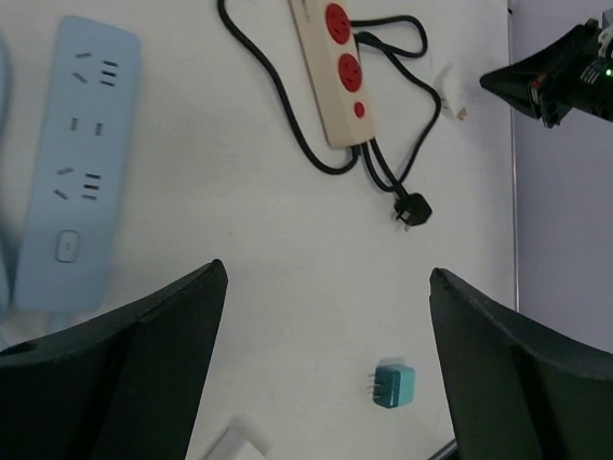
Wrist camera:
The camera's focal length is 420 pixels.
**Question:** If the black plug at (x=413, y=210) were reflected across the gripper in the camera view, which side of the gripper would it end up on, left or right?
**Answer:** left

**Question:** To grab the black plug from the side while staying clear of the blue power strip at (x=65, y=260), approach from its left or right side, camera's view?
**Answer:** right

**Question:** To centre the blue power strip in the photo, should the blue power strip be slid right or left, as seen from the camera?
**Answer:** right

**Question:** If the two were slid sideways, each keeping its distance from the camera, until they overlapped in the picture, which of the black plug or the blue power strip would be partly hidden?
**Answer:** the black plug

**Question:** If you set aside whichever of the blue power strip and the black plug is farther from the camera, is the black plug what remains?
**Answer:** no

